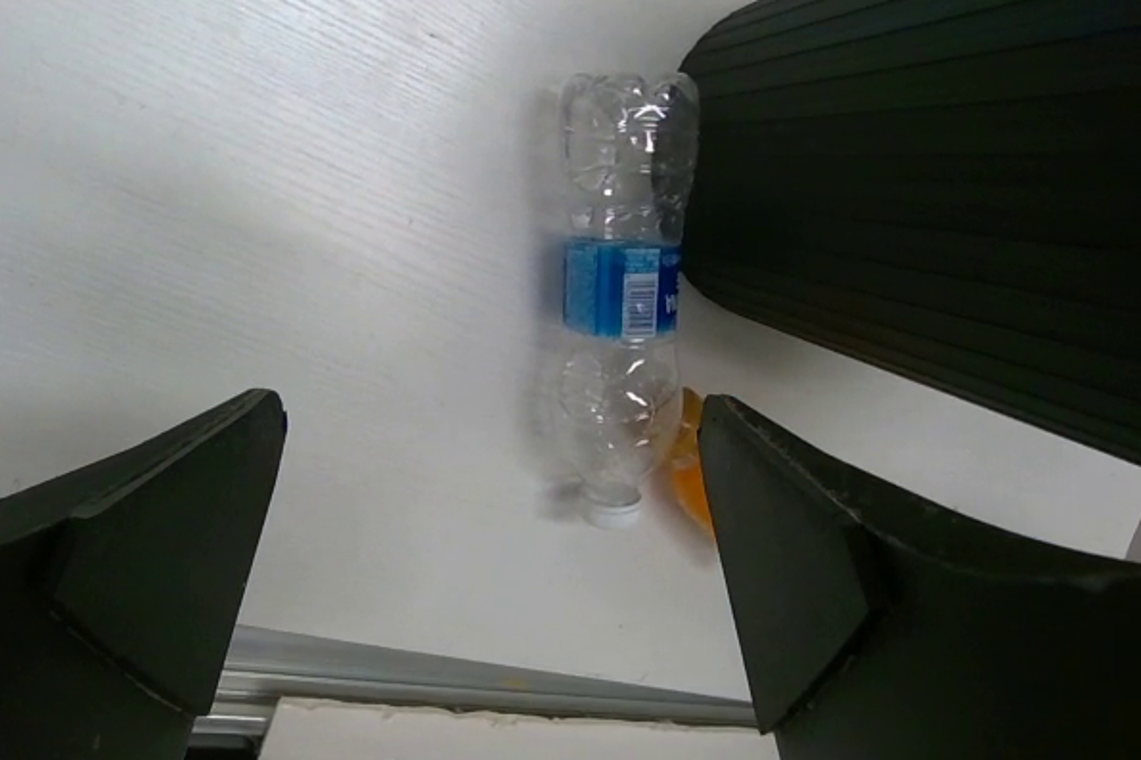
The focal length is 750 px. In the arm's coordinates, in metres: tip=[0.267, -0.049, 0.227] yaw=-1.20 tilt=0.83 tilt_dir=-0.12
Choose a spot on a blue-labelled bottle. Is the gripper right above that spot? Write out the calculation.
Blue-labelled bottle: at (628, 125)
Spot straight below the gripper: (289, 287)
Offset right in the picture ≈ 0.141 m
Offset up in the picture ≈ 0.072 m
Picture right, in the arm's axes = (cos(yaw), sin(yaw)) = (cos(-1.20), sin(-1.20)) = (0.362, -0.932)
Picture up, in the arm's axes = (-sin(yaw), cos(yaw)) = (0.932, 0.362)
Move = offset right × picture right + offset up × picture up = 0.141 × (0.362, -0.932) + 0.072 × (0.932, 0.362) = (0.118, -0.105) m
New position = tip + move = (0.267, -0.049) + (0.118, -0.105) = (0.385, -0.154) m
Length of the move = √(0.118² + (-0.105)²) = 0.158 m
Lined up (within 0.02 m)? 0.158 ≥ 0.02, so no
